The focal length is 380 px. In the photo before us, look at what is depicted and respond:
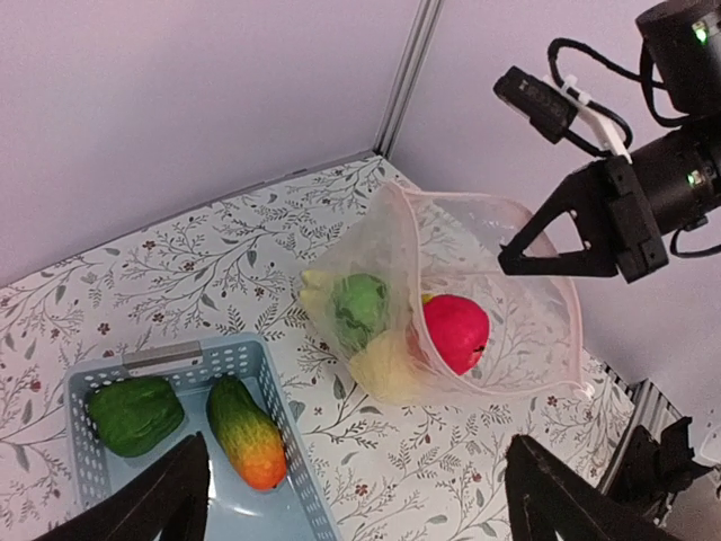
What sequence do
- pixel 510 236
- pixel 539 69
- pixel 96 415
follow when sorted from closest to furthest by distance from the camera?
pixel 510 236 < pixel 96 415 < pixel 539 69

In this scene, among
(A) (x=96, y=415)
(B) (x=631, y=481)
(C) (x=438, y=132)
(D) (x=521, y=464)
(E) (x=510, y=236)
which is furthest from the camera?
(C) (x=438, y=132)

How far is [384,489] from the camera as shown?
1.207ft

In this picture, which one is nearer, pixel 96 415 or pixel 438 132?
pixel 96 415

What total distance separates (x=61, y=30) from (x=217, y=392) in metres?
0.418

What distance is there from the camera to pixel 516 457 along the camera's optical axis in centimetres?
8.7

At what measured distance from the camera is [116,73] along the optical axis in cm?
35.0

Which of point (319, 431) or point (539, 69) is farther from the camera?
point (539, 69)

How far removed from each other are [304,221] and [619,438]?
61.9 centimetres

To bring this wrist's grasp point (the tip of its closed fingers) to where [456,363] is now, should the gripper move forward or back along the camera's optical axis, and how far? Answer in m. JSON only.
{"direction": "forward", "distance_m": 0.223}

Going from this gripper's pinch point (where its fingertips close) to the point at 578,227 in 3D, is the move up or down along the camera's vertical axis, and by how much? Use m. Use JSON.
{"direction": "up", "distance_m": 0.074}

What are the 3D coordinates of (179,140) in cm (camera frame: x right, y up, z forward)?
(-25.0, 17.6, 48.3)

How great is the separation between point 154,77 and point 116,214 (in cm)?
20.9

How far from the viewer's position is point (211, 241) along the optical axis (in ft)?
1.744

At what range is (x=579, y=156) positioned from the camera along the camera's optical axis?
52.6cm

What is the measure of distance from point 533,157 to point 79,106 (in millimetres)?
672

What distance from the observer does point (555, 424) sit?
0.464m

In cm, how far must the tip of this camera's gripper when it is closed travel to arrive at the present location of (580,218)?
18.3

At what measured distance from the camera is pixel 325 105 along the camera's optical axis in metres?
0.633

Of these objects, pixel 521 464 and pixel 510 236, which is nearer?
pixel 521 464

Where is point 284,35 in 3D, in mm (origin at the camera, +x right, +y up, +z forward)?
(-103, 327, 473)

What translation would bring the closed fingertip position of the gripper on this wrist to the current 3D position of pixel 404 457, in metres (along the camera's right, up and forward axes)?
(0.054, -0.166, 0.305)

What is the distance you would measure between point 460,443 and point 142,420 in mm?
354

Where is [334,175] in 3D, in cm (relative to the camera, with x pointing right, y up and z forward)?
(-4.3, 16.8, 70.2)

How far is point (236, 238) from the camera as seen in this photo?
1.796ft

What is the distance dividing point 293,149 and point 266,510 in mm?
564

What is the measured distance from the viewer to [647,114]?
1.361ft
